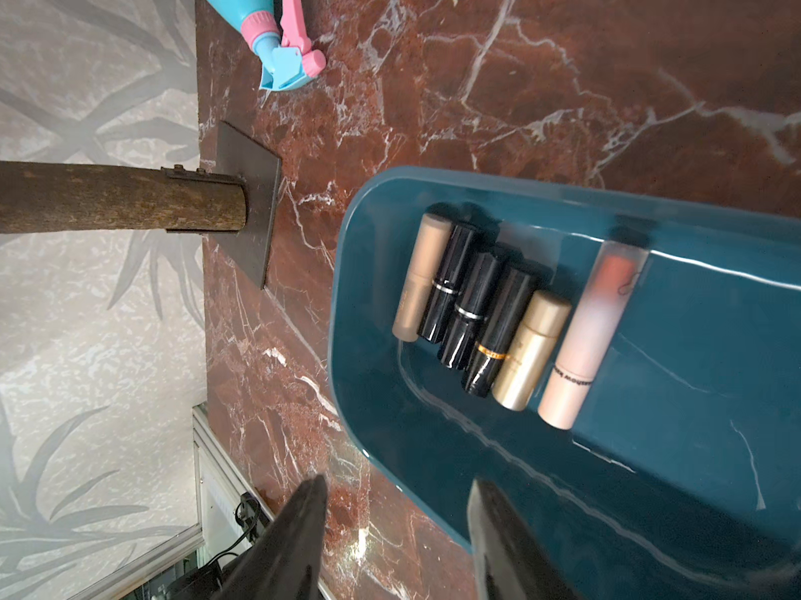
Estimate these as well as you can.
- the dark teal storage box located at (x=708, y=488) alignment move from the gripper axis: Right 14.3 cm and down 5.3 cm.
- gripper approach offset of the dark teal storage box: 4.1 cm.
